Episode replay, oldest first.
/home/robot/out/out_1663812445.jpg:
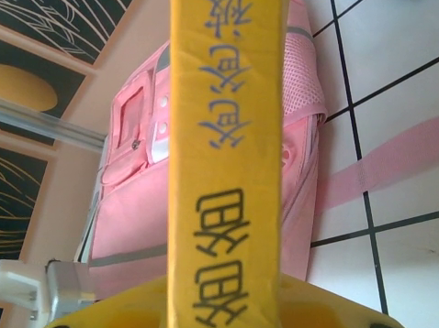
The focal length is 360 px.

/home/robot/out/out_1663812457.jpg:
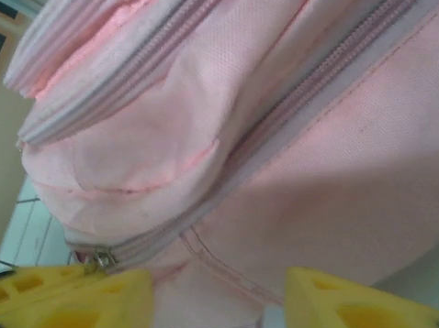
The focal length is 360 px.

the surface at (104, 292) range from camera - 77 millimetres.
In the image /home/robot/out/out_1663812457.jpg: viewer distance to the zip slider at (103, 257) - 153 millimetres.
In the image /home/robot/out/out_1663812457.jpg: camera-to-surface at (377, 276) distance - 127 millimetres.
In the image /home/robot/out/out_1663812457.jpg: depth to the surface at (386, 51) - 101 millimetres.
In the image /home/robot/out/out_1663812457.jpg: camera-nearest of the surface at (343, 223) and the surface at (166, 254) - The surface at (343, 223).
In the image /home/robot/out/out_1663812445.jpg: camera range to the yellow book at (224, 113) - 54 millimetres.
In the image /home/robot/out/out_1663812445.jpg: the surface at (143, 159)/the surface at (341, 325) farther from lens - The surface at (143, 159).
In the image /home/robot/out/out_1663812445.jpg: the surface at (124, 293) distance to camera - 76 millimetres.
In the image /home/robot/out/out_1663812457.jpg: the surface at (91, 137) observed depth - 144 millimetres.
